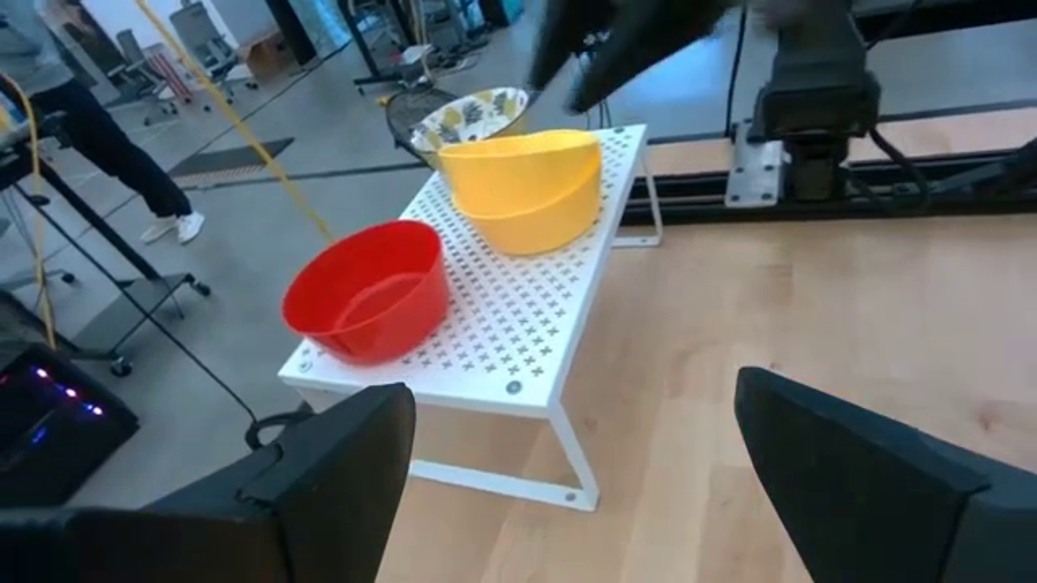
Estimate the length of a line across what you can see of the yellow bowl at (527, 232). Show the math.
True size ≈ 9.0 cm
Edges: (477, 229), (600, 199)
Size in pixels = √((600 - 477)² + (229 - 199)²) = 127 px
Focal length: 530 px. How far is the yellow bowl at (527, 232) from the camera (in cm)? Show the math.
Distance from the camera = focal length × true size / size in pixels = 530 × 9.0 / 127 = 37.6 cm
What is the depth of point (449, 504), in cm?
41.6
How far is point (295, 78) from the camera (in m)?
5.171
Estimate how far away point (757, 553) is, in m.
0.324
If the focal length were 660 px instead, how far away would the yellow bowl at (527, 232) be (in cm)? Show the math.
Distance from the camera = focal length × true size / size in pixels = 660 × 9.0 / 127 = 46.8 cm
